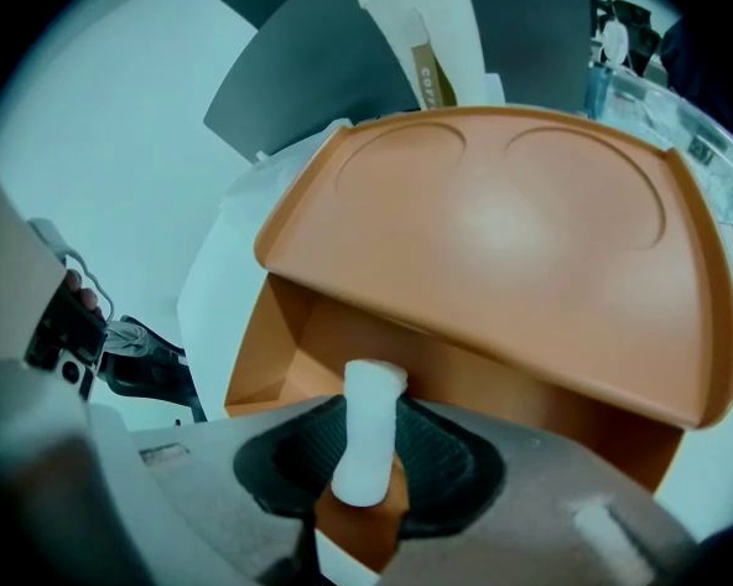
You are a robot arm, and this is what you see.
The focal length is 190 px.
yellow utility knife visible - Nope
